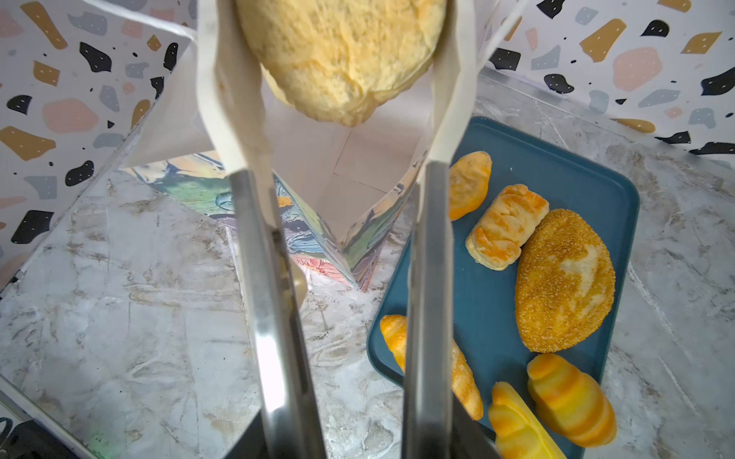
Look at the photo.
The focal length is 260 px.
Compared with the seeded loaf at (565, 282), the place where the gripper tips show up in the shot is lower.
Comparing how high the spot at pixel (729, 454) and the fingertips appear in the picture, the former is lower.
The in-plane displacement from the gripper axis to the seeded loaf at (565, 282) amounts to 23.0cm right and 9.3cm down.
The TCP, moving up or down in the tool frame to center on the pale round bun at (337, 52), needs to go 9.7cm up.
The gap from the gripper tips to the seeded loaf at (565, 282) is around 29.9cm.
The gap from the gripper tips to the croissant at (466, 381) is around 25.0cm.
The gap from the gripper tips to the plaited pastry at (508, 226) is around 28.8cm.
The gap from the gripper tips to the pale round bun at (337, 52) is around 10.2cm.
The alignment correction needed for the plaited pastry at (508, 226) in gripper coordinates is 18.2cm right and 5.3cm down.
